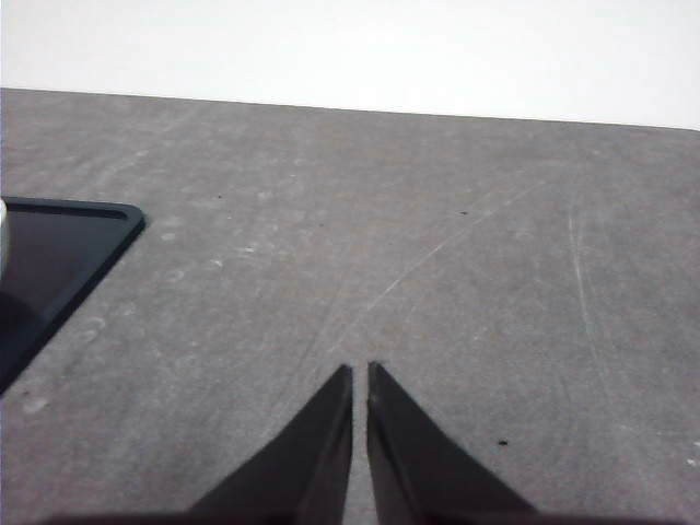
Depth to the spot at (515, 509), please. (in inches)
Approximately 2.7 inches.

please estimate depth for the spot at (588, 223)
(in inches)
Approximately 17.6 inches.

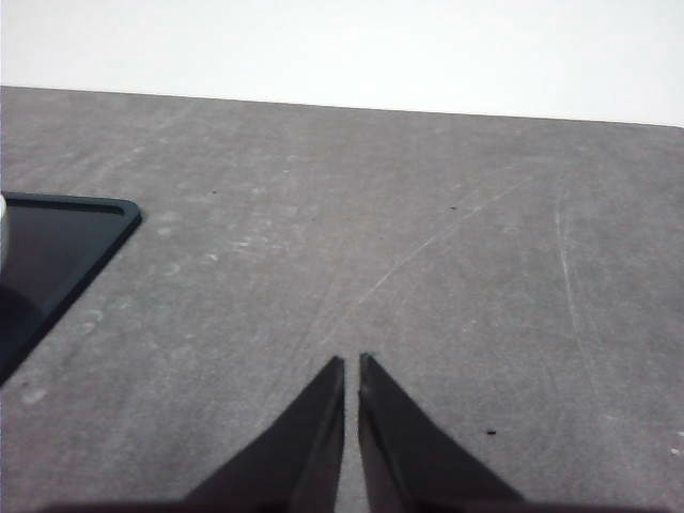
Depth to the spot at (155, 484), please. (in inches)
Approximately 8.6 inches.

please estimate depth for the spot at (226, 169)
(in inches)
Approximately 19.9 inches.

